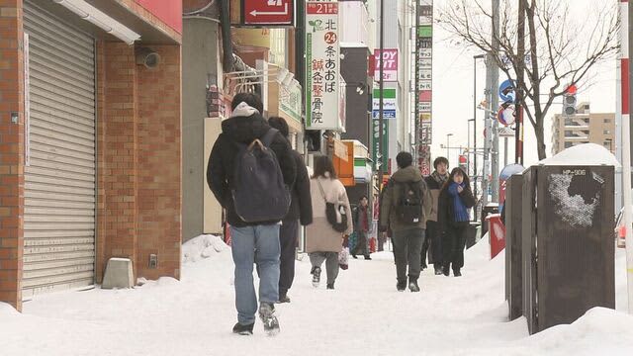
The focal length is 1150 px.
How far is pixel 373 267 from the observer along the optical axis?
21.5 metres

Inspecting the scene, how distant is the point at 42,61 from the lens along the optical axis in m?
10.9

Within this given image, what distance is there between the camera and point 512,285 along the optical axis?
28.6ft

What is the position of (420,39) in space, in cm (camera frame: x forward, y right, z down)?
(6656, 603, -803)

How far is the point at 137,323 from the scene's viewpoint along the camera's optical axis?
898 cm

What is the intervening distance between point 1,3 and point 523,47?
13.8m

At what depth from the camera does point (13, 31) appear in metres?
8.41

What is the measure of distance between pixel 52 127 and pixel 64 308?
209 cm

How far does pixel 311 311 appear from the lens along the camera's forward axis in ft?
33.7

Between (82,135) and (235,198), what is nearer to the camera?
(235,198)

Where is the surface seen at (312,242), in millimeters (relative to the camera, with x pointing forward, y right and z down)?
(13336, -52, 750)

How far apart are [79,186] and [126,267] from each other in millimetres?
1095

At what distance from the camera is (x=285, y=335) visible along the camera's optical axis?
811cm

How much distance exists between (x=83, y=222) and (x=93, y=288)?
2.41 feet

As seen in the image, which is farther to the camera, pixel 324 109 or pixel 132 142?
pixel 324 109

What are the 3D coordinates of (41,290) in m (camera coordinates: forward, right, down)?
(10.89, -2.61, 1.06)

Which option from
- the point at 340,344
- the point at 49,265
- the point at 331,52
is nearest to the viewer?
the point at 340,344

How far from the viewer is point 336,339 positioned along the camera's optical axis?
8008mm

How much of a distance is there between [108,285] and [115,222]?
0.77 m

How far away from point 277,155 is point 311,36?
19.5 m

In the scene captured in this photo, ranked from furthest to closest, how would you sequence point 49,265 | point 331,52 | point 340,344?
1. point 331,52
2. point 49,265
3. point 340,344

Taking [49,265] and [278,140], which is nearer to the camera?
[278,140]

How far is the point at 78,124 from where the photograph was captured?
40.1 feet
